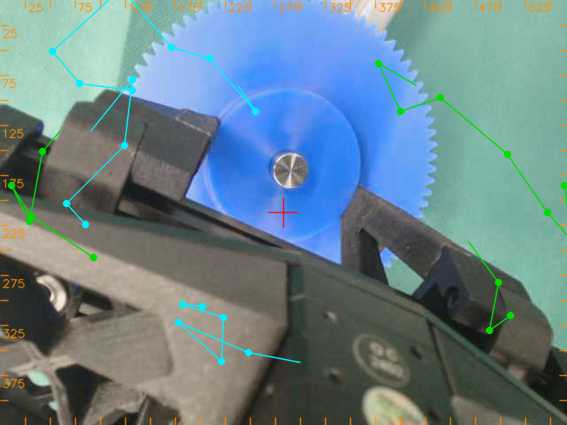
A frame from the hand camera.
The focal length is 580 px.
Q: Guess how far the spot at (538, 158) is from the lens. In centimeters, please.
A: 24.2
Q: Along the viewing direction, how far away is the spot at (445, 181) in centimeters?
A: 24.5
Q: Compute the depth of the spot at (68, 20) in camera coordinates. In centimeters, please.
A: 23.9
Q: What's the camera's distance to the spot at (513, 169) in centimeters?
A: 24.4
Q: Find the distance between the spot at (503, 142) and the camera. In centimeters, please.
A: 24.1
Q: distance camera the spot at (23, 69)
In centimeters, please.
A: 24.5
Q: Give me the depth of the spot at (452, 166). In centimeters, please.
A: 24.3
